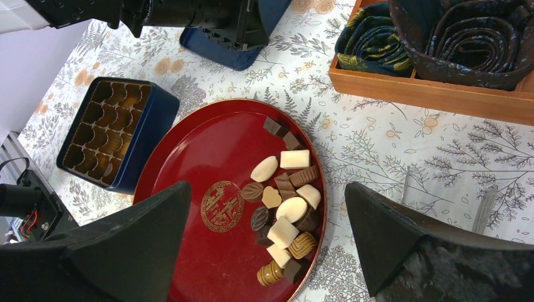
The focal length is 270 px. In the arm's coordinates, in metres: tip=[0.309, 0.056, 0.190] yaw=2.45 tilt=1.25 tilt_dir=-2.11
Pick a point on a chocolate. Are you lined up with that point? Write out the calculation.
Chocolate: pixel (306, 175)
Spot straight below the gripper: (338, 220)
Gap right in the image: about -0.027 m
Gap up in the image: about 0.049 m
Image right, in the arm's axes = (cos(yaw), sin(yaw)) = (cos(2.45), sin(2.45)) = (-0.770, 0.638)
Image up, in the arm's axes = (-sin(yaw), cos(yaw)) = (-0.638, -0.770)
Move = gap right * image right + gap up * image up = -0.027 * (-0.770, 0.638) + 0.049 * (-0.638, -0.770) = (-0.010, -0.055) m
Target = tip + move = (0.309, 0.056) + (-0.010, -0.055) = (0.299, 0.001) m
Length of the move = sqrt((-0.010)^2 + (-0.055)^2) = 0.056 m
Lined up (within 0.02 m)? 0.056 >= 0.02, so no
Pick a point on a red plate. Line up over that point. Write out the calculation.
Red plate: pixel (208, 153)
Spot straight below the gripper: (338, 220)
Gap right in the image: about -0.185 m
Gap up in the image: about 0.106 m
Image right, in the arm's axes = (cos(yaw), sin(yaw)) = (cos(2.45), sin(2.45)) = (-0.770, 0.638)
Image up, in the arm's axes = (-sin(yaw), cos(yaw)) = (-0.638, -0.770)
Move = gap right * image right + gap up * image up = -0.185 * (-0.770, 0.638) + 0.106 * (-0.638, -0.770) = (0.075, -0.200) m
Target = tip + move = (0.309, 0.056) + (0.075, -0.200) = (0.384, -0.144) m
Length of the move = sqrt(0.075^2 + (-0.200)^2) = 0.214 m
Lined up already (within 0.02 m)? 0.214 >= 0.02, so no
